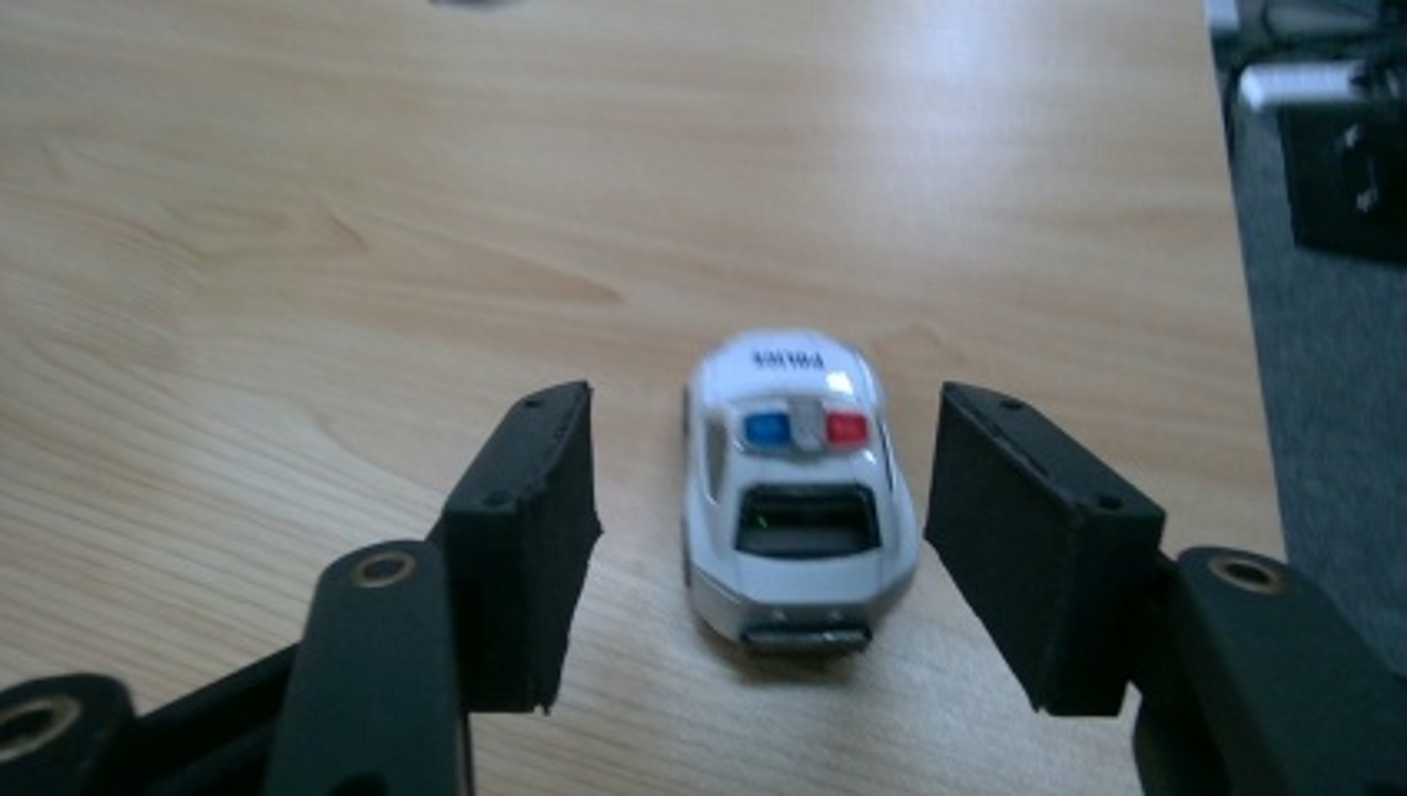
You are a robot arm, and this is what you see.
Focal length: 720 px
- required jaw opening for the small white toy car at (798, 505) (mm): 38
